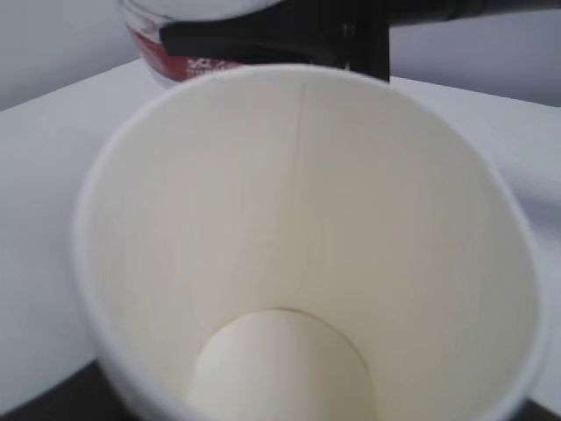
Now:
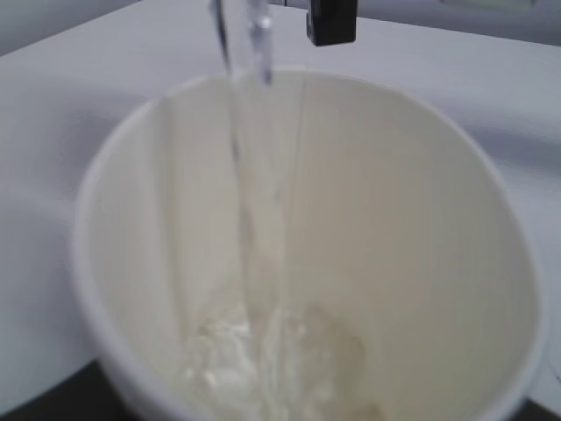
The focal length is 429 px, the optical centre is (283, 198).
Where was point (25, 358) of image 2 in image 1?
[47, 378]
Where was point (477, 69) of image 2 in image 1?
[461, 128]
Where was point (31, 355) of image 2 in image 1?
[52, 376]
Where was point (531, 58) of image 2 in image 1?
[512, 119]
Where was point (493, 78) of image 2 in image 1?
[476, 137]
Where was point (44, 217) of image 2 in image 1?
[65, 253]
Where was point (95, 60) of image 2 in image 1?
[115, 108]
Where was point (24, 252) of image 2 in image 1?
[47, 283]
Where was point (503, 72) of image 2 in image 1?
[485, 132]
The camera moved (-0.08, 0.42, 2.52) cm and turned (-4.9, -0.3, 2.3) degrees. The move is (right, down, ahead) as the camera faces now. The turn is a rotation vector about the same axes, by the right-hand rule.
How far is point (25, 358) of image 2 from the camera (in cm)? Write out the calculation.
In image 1: (47, 378)
Lens distortion: small
Corrected for the turn = (47, 378) rotated by (4.9, 0.3, -2.3) degrees = (64, 345)
Shift in x = 64 - 25 = 39 px
Pixels from centre = 64 - 283 = -219 px
Depth = (focal length * move right - pixels from centre * move ahead) / shift = (429 * (-0.08) - (-219) * 2.52) / 39 = (-34.32 - (-551.88)) / 39 = 517.56 / 39 = 13.3 cm
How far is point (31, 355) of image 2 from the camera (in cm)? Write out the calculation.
In image 1: (52, 376)
Lens distortion: small
Corrected for the turn = (52, 376) rotated by (4.9, 0.3, -2.3) degrees = (68, 343)
Shift in x = 68 - 31 = 37 px
Pixels from centre = 68 - 283 = -215 px
Depth = (focal length * move right - pixels from centre * move ahead) / shift = (429 * (-0.08) - (-215) * 2.52) / 37 = (-34.32 - (-541.8)) / 37 = 507.48 / 37 = 13.7 cm
